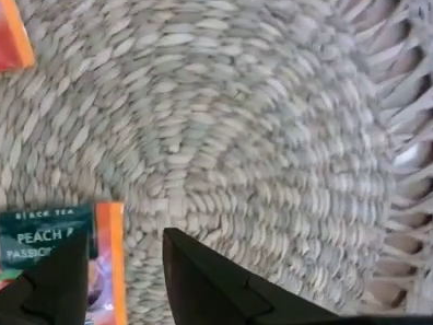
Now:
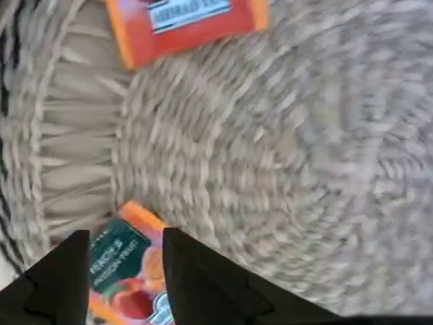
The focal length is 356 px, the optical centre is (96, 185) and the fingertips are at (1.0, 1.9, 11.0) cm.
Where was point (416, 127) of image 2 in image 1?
[213, 156]
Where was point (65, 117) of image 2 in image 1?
out of view
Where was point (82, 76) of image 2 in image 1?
out of view
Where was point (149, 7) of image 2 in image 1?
out of view
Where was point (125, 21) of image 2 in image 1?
out of view
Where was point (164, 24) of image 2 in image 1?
out of view
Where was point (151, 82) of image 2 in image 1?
out of view
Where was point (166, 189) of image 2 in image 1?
out of view
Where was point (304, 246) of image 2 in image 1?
[134, 297]
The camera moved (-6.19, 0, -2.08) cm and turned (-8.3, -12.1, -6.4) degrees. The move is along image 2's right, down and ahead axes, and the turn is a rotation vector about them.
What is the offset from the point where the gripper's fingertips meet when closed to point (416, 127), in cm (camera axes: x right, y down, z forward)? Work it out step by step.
In image 1: (213, 156)
Lens distortion: small
Corrected for the turn = (213, 156) rotated by (8.3, 12.1, 6.4) degrees = (314, 117)
Shift in x = 314 − 416 = -102 px
Pixels from centre = 314 − 96 = 218 px
Depth = (focal length × move right − pixels from centre × move ahead) / shift = (356 × (-6.19) − 218 × (-2.08)) / (-102) = (-2203.64 − (-453.44)) / (-102) = -1750.2 / (-102) = 17.2 cm
Right of the camera ≈ 15.7 cm
Down from the camera ≈ -2.8 cm
From the fingertips = (right, down, depth) − fingertips = (15.7, -2.8, 17.2) − (1.0, 1.9, 11.0) = (14.7, -4.7, 6.2) cm
Between the fingers? no
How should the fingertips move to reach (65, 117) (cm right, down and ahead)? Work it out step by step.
In image 1: out of view, so can't triangulate
Estimated depth ≈ 17.2 cm
Right of the camera = (x − centre x) × depth / focal length = (65 − 96) × 17.2 / 356 = -1.5 cm
Down from the camera = (y − centre y) × depth / focal length = (117 − 185) × 17.2 / 356 = -3.3 cm
From the fingertips = (right, down, depth) − fingertips = (-1.5, -3.3, 17.2) − (1.0, 1.9, 11.0) = (-2.5, -5.2, 6.2) cm
Between the fingers? no
